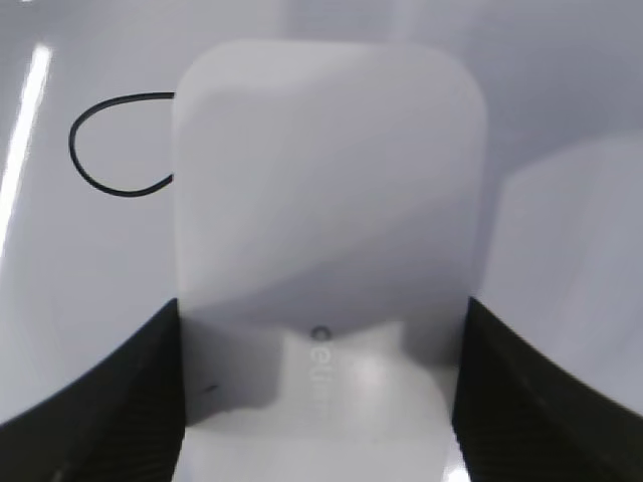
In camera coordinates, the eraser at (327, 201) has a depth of 95 mm.
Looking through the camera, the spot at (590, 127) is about 174 mm away.
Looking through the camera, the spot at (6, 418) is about 218 mm away.
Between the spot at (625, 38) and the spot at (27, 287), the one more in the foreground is the spot at (625, 38).
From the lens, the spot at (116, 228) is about 194 mm away.
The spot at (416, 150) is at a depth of 93 mm.
